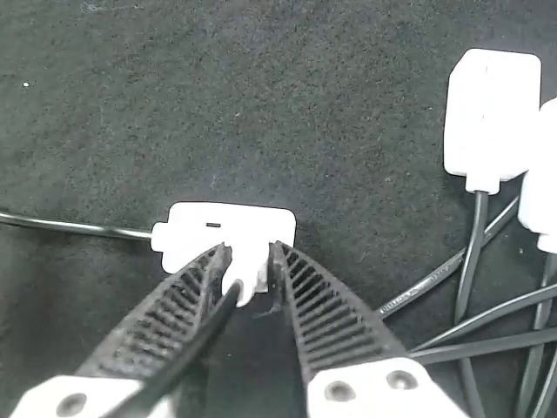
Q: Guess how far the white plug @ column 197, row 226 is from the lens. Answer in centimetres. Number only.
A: 14.3
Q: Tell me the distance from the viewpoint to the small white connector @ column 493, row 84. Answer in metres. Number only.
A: 0.151
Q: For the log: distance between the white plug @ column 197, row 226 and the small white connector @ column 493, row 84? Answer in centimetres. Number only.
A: 12.4
